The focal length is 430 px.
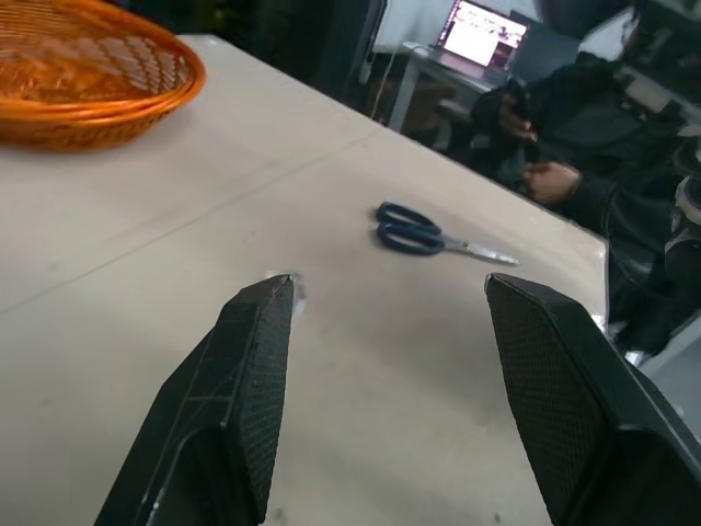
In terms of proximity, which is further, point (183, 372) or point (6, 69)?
point (6, 69)

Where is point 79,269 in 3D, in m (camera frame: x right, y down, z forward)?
(-0.186, 0.004, 0.293)

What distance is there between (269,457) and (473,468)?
0.239 metres

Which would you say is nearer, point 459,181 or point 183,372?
point 183,372

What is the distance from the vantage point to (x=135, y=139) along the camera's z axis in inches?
16.75

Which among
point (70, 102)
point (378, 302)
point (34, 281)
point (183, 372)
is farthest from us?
point (70, 102)

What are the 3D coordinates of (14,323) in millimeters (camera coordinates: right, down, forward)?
(-196, 35, 248)

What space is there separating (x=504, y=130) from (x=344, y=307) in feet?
2.840

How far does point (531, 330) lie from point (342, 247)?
33.6cm

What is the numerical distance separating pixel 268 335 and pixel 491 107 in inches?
43.30

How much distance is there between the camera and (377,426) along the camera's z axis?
10.77 inches

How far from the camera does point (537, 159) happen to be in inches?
39.80

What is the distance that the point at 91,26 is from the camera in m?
0.474

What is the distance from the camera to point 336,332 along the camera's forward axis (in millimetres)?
322

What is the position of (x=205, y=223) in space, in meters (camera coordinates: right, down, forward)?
(-0.125, -0.035, 0.372)

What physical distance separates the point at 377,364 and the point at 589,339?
252 millimetres

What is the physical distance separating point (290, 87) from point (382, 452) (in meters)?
0.630

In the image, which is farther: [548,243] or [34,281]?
[548,243]

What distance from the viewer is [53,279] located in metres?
0.280

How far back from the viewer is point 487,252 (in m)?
0.481

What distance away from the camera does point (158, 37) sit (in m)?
0.485

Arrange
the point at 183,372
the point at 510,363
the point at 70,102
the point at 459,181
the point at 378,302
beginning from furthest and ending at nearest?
the point at 459,181
the point at 70,102
the point at 378,302
the point at 510,363
the point at 183,372

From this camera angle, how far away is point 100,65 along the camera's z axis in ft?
1.577
